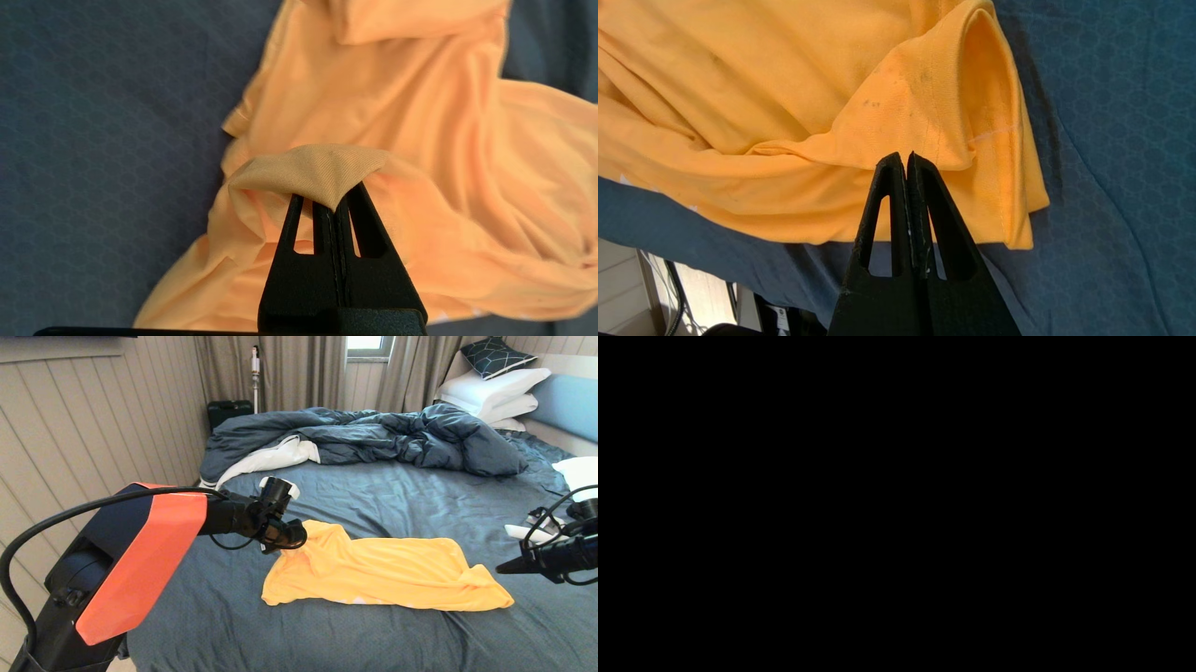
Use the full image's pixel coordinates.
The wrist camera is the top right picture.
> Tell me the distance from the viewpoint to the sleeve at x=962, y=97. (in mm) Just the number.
153
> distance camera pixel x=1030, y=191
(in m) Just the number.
0.166
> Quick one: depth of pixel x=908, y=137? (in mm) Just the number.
159
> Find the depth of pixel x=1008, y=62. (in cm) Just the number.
15.3
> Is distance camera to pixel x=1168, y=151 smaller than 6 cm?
nope
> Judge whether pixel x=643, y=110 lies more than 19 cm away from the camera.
yep
